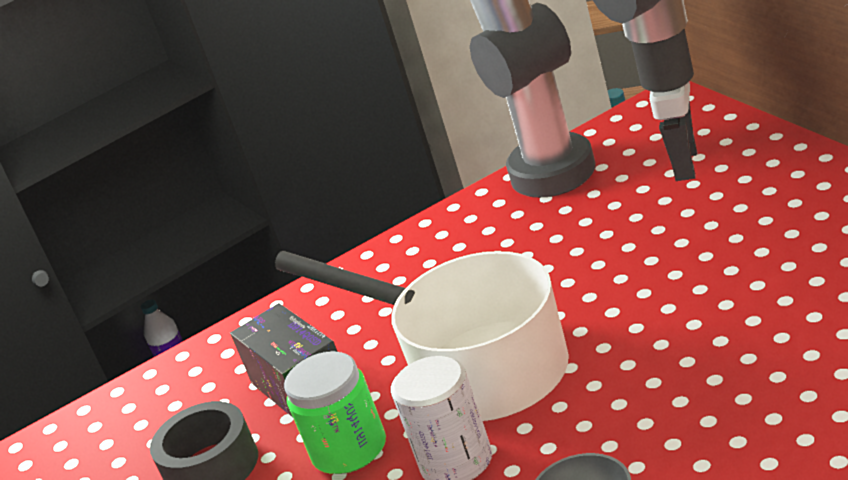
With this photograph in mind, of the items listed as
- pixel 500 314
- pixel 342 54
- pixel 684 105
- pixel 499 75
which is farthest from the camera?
pixel 342 54

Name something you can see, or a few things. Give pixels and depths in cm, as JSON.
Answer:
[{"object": "jar", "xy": [334, 413], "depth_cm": 145.1}, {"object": "can", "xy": [442, 419], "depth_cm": 138.8}]

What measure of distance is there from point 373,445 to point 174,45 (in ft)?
4.513

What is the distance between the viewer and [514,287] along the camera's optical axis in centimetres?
160.2

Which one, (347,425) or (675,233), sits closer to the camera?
(347,425)

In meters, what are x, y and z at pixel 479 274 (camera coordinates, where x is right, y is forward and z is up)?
(0.061, 1.606, -0.038)

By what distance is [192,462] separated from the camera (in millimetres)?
1502

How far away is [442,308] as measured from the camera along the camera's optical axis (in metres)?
1.614

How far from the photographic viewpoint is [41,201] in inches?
106.28

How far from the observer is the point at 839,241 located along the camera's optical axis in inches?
62.82

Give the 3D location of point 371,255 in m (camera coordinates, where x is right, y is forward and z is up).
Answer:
(-0.066, 1.840, -0.019)

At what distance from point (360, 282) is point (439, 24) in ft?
3.042

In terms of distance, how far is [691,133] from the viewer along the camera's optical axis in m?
1.606

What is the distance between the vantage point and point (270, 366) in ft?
5.137

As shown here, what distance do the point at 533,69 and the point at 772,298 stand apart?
41.3 cm

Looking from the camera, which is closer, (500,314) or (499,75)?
(500,314)

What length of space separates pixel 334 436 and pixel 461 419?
143mm

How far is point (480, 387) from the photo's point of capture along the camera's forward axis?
1.482 metres
